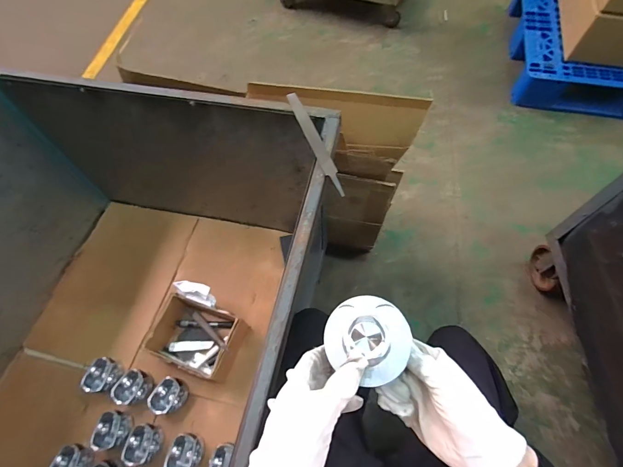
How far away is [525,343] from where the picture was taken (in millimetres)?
1033

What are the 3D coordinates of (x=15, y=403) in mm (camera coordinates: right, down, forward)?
(-722, 415, 813)

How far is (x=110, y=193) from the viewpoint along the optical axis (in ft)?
3.42

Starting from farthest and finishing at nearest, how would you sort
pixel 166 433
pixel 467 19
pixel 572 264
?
pixel 467 19
pixel 572 264
pixel 166 433

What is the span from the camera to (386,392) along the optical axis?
31.8 cm

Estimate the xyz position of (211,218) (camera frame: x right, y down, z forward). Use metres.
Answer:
(-0.310, -0.046, 1.031)

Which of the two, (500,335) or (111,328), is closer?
(111,328)

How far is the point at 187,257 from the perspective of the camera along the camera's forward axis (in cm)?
99.8

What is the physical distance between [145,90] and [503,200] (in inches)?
48.97

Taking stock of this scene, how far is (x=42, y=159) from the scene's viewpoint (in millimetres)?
868

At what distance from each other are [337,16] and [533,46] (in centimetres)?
96.4

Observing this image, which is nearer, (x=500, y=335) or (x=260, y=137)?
(x=260, y=137)

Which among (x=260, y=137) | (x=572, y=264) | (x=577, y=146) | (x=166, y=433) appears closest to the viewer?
(x=260, y=137)

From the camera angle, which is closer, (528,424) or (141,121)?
(141,121)

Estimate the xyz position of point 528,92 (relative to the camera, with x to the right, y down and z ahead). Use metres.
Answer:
(0.918, -0.597, 1.410)

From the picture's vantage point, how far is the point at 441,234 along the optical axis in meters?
1.21

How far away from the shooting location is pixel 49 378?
830 mm

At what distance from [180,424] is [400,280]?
77.5 centimetres

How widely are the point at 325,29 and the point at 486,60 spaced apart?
82.2cm

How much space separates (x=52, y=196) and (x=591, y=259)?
56.01 inches

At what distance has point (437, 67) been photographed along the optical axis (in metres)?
1.53

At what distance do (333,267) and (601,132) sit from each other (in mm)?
1247

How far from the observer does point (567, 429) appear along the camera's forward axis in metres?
0.93
